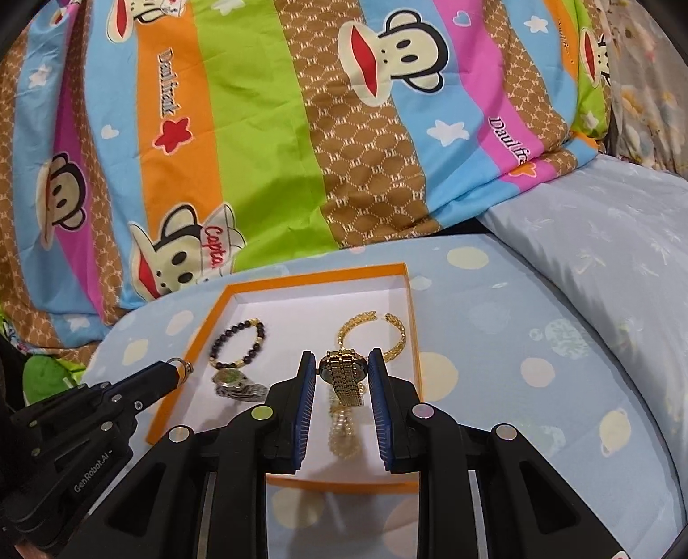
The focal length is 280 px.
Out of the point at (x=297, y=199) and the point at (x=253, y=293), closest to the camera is the point at (x=253, y=293).
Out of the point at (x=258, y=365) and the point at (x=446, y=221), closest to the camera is the point at (x=258, y=365).
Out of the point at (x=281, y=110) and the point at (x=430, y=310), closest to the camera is the point at (x=430, y=310).
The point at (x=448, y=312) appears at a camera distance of 0.24m.
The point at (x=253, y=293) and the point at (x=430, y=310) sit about 0.20m from each other.
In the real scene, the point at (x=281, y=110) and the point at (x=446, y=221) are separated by 0.29m, point to point.
